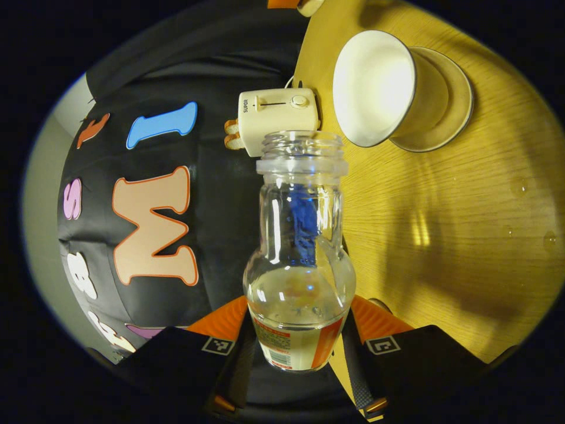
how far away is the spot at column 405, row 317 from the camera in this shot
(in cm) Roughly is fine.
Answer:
13 cm
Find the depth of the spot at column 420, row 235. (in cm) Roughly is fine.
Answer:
12 cm
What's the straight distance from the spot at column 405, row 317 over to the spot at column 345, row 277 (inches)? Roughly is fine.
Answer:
5 in
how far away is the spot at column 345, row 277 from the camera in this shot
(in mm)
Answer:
81 mm
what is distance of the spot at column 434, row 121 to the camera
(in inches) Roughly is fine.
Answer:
3 in
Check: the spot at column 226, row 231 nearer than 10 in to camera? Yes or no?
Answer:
No
